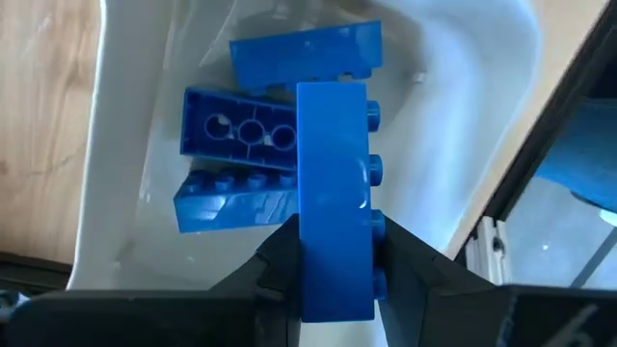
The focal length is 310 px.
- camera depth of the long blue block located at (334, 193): 8 cm
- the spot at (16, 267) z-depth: 18 cm
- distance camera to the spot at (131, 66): 13 cm
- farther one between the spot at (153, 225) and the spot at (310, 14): the spot at (153, 225)
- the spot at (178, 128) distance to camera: 18 cm
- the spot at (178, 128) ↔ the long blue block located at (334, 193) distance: 13 cm
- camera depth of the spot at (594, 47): 19 cm
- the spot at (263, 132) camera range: 15 cm
